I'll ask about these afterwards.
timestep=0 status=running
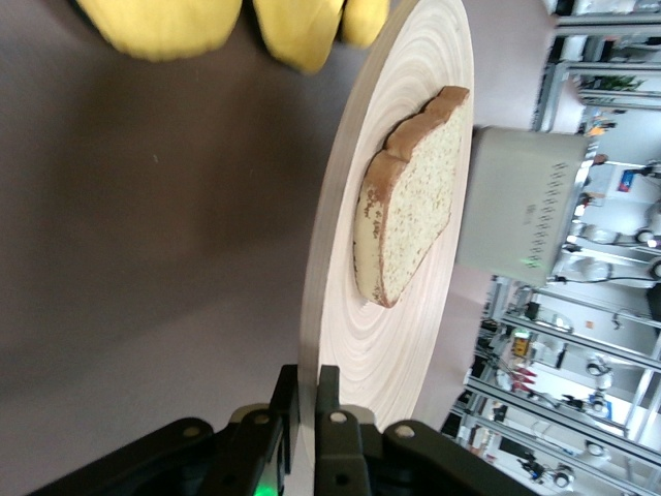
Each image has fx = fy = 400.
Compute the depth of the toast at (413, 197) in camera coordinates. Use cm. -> about 19.7 centimeters
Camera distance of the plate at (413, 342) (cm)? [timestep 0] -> about 33.0 centimeters
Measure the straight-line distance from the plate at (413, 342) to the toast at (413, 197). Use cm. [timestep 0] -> about 16.9 centimeters
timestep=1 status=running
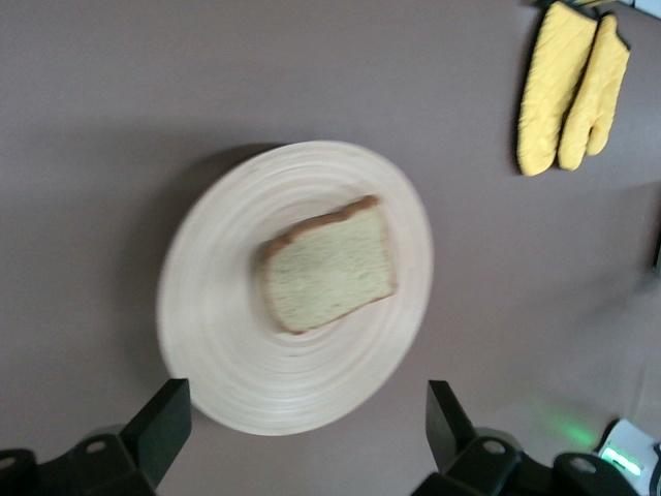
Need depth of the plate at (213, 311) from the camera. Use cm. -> about 36.9 centimeters
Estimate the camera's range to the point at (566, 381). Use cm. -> about 84.6 centimeters
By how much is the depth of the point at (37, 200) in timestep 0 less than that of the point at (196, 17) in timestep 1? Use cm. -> 17.0 centimeters
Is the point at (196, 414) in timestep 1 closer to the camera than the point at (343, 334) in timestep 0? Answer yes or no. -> no
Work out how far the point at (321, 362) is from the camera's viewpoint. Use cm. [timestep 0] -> about 14.7 centimeters
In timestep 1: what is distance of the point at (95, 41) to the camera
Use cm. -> about 29.0 centimeters
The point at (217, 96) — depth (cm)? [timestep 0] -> about 21.0 centimeters
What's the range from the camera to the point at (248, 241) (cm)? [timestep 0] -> about 26.0 centimeters
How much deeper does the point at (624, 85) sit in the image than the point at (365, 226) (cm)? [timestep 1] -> about 28.7 centimeters
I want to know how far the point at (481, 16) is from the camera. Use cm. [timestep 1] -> about 48.9 centimeters
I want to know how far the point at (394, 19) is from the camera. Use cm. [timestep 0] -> about 15.6 centimeters
